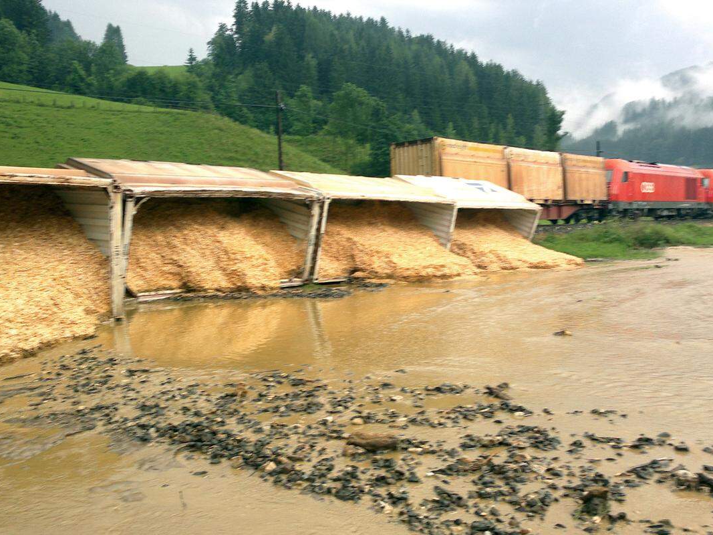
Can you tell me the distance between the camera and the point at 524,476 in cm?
450

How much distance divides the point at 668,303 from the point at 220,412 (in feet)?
31.5

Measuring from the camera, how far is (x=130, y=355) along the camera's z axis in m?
8.41

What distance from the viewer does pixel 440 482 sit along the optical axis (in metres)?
4.48

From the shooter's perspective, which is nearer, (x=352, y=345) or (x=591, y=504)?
(x=591, y=504)

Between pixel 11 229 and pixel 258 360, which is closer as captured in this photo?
pixel 258 360

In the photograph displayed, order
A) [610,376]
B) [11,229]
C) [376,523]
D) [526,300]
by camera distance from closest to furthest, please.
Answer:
[376,523], [610,376], [11,229], [526,300]

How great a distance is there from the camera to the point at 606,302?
12375 mm

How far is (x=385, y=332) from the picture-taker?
32.4 ft

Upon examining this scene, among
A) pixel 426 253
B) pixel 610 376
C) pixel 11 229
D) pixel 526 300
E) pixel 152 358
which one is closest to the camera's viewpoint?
pixel 610 376

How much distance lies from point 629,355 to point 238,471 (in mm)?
5572

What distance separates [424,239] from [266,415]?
1206 centimetres

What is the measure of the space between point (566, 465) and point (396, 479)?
51.9 inches

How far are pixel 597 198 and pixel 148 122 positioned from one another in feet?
135

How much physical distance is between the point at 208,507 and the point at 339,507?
2.93 feet

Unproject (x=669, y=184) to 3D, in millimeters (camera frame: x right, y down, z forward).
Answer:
(18221, -4800, 35744)

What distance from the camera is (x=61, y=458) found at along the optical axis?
4.92 m

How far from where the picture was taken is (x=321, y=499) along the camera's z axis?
4266 millimetres

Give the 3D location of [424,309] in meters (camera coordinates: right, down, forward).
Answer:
(1.33, 0.82, 11.96)

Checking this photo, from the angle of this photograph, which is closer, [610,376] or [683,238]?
[610,376]

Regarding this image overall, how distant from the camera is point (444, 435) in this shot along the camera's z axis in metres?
5.37

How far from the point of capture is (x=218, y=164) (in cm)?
4800

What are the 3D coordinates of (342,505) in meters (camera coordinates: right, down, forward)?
(-0.10, 1.63, 4.18)
